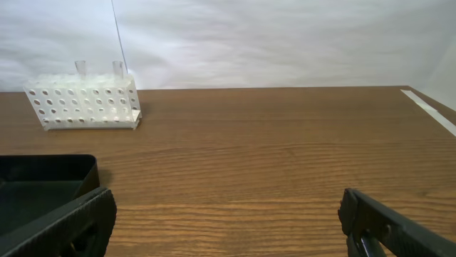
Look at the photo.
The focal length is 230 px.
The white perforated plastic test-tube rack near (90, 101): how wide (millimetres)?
99 millimetres.
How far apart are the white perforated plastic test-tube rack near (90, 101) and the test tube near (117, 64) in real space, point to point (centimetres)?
16.4 centimetres.
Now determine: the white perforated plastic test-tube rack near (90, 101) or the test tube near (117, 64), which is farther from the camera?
The test tube.
